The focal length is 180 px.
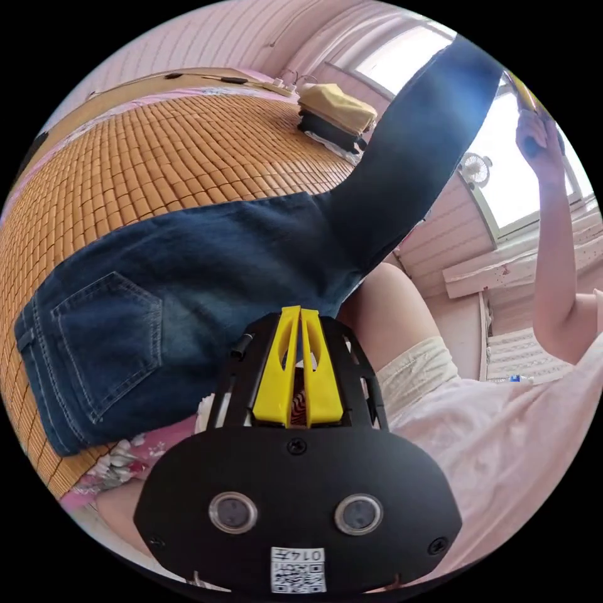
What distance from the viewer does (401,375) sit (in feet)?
0.708

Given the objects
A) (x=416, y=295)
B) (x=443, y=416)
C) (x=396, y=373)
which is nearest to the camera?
(x=443, y=416)

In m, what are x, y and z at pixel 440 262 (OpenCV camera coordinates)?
(1.112, -0.369, 1.155)

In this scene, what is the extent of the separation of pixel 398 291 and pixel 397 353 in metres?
0.133

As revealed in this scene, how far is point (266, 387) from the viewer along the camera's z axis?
69 millimetres

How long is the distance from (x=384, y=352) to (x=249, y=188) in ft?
1.138

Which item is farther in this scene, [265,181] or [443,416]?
[265,181]

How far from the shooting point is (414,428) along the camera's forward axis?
0.157 meters

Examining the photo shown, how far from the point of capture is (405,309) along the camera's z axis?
0.283m

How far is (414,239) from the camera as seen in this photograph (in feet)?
4.015

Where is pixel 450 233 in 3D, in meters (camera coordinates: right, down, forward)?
(1.090, -0.551, 0.970)

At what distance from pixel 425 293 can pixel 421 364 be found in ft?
5.101

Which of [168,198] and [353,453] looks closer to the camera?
[353,453]

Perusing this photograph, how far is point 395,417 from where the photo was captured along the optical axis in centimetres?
18.3

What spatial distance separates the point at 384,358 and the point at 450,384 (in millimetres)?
109

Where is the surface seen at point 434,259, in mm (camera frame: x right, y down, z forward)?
(1075, -398, 1182)

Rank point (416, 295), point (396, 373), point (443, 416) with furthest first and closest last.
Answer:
1. point (416, 295)
2. point (396, 373)
3. point (443, 416)

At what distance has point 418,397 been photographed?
0.613 feet

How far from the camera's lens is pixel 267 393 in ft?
0.220

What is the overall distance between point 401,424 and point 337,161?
0.645 m

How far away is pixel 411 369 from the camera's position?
0.213m

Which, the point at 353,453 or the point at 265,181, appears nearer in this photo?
the point at 353,453

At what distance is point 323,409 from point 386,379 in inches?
7.99
